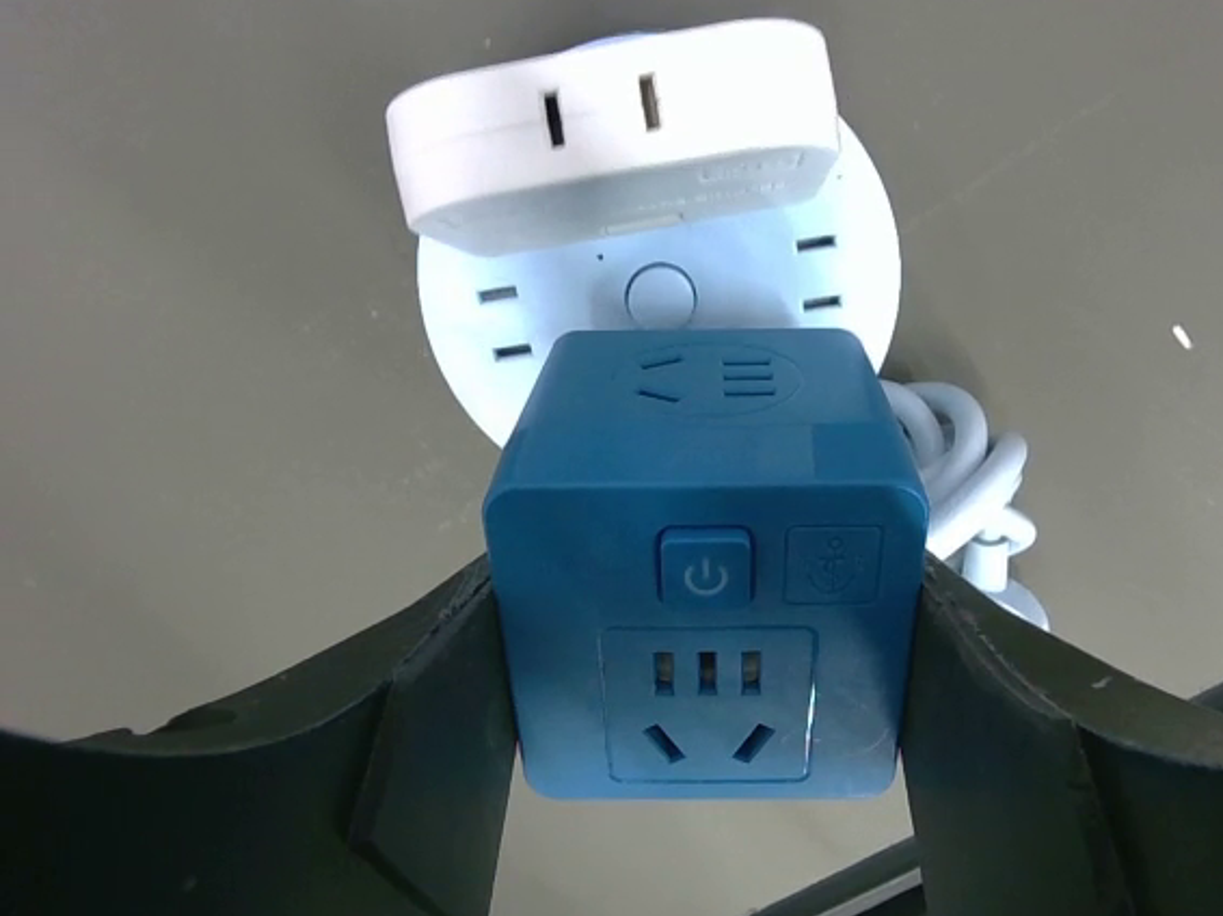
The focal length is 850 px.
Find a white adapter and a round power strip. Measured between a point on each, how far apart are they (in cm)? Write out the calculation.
White adapter: at (621, 137), depth ≈ 11.1 cm
Round power strip: at (817, 262), depth ≈ 17.3 cm
Difference in the image plane ≈ 3.4 cm
Depth difference = 17.3 − 11.1 = 6.2 cm
Straight-line distance = √(difference in the image plane² + depth difference²) = √(3.4² + 6.2²) = 7.1 cm
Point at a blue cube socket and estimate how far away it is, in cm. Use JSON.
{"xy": [707, 504], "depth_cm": 10.9}
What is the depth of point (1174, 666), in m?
0.26
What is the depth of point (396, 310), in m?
0.20
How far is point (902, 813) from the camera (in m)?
0.28
